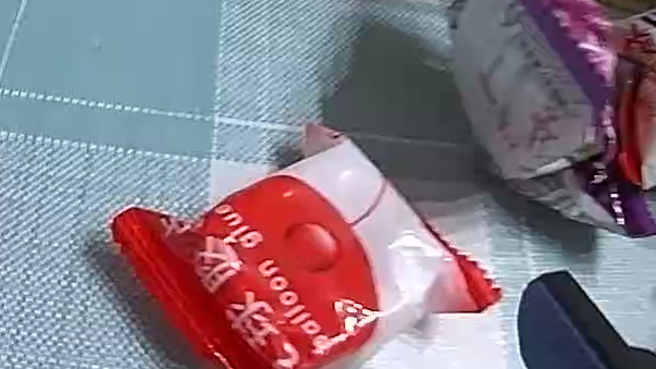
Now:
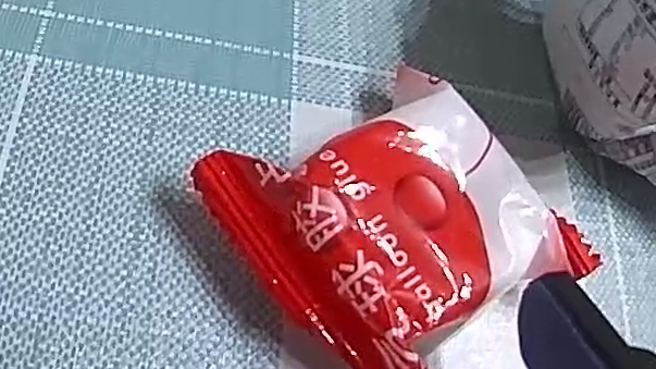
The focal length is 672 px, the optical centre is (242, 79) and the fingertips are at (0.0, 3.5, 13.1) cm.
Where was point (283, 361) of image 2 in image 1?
out of view
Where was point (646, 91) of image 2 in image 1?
[537, 134]
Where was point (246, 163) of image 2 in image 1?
[154, 218]
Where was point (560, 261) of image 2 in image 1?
[460, 295]
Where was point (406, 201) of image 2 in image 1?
[296, 247]
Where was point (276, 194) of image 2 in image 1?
[178, 244]
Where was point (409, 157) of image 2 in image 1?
[300, 207]
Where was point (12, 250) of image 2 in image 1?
out of view
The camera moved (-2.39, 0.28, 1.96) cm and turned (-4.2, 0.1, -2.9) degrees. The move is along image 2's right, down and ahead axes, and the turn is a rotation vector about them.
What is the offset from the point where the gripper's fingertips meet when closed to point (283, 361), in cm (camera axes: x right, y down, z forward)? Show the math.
In image 1: out of view, so can't triangulate
Estimated depth ≈ 14.2 cm
Right of the camera ≈ 0.9 cm
Down from the camera ≈ 6.4 cm
From the fingertips = (right, down, depth) − fingertips = (0.9, 6.4, 14.2) − (0.0, 3.5, 13.1) = (0.9, 2.9, 1.1) cm
Between the fingers? no
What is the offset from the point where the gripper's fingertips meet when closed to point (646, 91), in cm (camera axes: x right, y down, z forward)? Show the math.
In image 1: (537, 134)
Lens distortion: too large to triangulate
Estimated depth ≈ 14.2 cm
Right of the camera ≈ 9.9 cm
Down from the camera ≈ 0.3 cm
From the fingertips = (right, down, depth) − fingertips = (9.9, 0.3, 14.2) − (0.0, 3.5, 13.1) = (9.9, -3.2, 1.1) cm
Between the fingers? no
